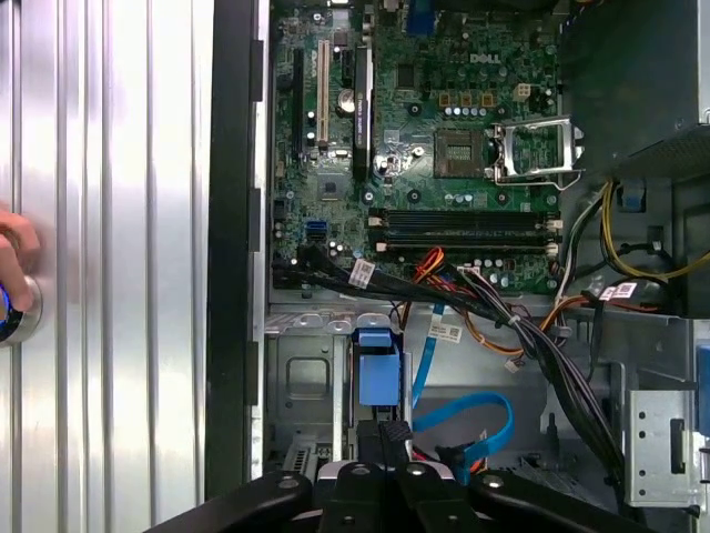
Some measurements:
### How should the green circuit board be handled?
Make sure the power is off, discharge any static, and hold the board by its edges without touching the components.

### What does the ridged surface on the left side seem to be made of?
It seems to be made of shiny, silver-colored metal.

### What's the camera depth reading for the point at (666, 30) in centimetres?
About 26.5 cm

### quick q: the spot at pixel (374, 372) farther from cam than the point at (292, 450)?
No

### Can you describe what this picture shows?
It shows an open Dell desktop computer with a green circuit board, bundled cables and a blue plastic piece inside, next to a ridged metal surface with part of a hand at the left edge and a black gripper at the bottom.

